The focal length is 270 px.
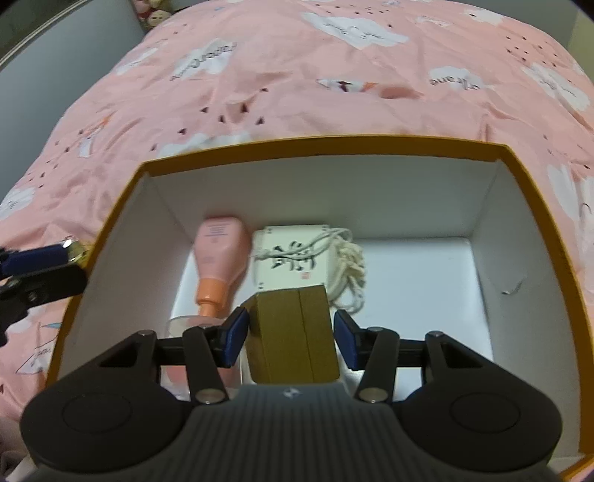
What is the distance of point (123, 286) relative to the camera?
0.184 meters

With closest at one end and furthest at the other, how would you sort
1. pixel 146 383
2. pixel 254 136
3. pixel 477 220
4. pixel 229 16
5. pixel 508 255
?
pixel 146 383
pixel 508 255
pixel 477 220
pixel 254 136
pixel 229 16

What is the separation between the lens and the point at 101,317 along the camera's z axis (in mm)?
157

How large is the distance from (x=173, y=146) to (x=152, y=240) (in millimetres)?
160

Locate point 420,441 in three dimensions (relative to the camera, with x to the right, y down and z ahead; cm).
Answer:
(2.5, 3.7, 4.1)

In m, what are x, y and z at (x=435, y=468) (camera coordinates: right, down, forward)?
(0.025, 0.039, 0.033)

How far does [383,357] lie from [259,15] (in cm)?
65.7

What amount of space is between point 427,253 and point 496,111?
314 mm

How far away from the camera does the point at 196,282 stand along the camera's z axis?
265 millimetres

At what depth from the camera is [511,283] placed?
161mm

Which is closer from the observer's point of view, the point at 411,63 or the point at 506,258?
the point at 506,258

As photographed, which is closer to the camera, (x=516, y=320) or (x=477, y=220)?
(x=516, y=320)

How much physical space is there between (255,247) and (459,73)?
1.689 ft

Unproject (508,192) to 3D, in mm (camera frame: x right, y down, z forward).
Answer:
(164, -44, 161)

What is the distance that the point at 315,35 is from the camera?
0.418m

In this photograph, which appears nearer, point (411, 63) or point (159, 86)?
point (411, 63)

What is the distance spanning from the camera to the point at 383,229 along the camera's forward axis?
24.5 centimetres

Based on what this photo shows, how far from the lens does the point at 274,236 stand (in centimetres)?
24.7

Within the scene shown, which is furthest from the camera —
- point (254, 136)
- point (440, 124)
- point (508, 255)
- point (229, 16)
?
point (229, 16)

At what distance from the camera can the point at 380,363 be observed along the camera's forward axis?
0.240 ft

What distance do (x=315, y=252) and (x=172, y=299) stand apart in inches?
5.67

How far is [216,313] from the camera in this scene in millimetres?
224

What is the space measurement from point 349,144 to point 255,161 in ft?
0.230
